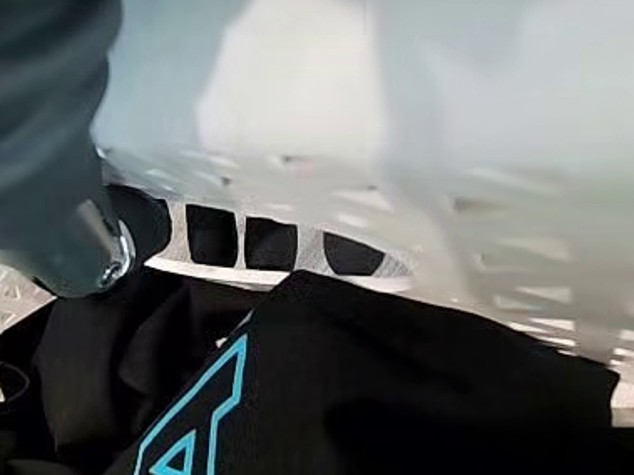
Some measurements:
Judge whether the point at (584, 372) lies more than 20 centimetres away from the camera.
no
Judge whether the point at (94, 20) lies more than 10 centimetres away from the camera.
no
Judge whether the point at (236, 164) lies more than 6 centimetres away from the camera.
yes
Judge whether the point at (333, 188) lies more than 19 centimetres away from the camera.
no
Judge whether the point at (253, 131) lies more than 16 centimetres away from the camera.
no
